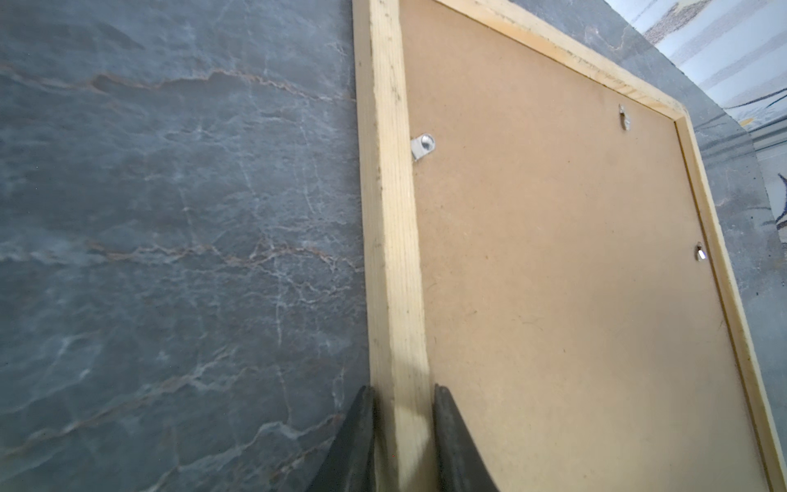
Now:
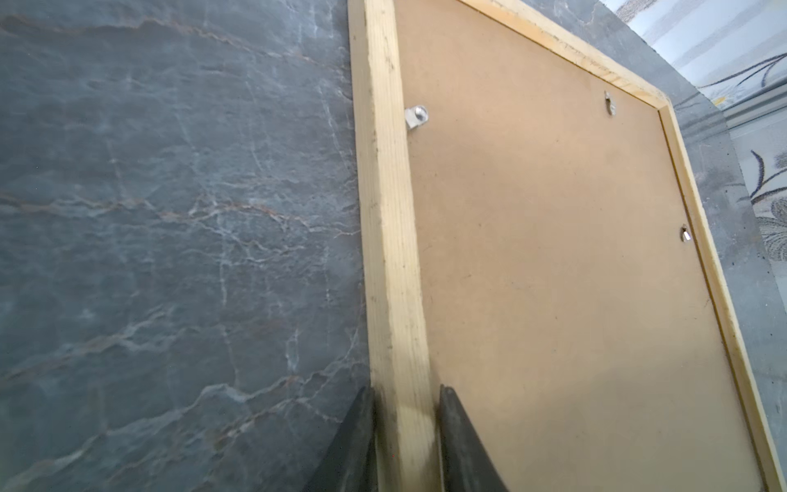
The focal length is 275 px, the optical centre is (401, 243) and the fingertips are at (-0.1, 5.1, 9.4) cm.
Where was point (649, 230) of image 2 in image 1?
[662, 250]
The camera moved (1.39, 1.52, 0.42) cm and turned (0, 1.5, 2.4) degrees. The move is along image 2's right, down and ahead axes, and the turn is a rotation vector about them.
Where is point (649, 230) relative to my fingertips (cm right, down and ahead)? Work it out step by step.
In image 1: (662, 250)
Lens distortion: small, but non-square pixels can throw off triangulation
Depth ≈ 20.9 cm
Right of the camera = (x − centre x) × depth / focal length = (649 − 401) × 20.9 / 275 = 18.8 cm
Down from the camera = (y − centre y) × depth / focal length = (230 − 243) × 20.9 / 275 = -1.0 cm
From the fingertips = (right, down, depth) − fingertips = (18.8, -1.0, 20.9) − (-0.1, 5.1, 9.4) = (18.9, -6.1, 11.5) cm
Between the fingers? no
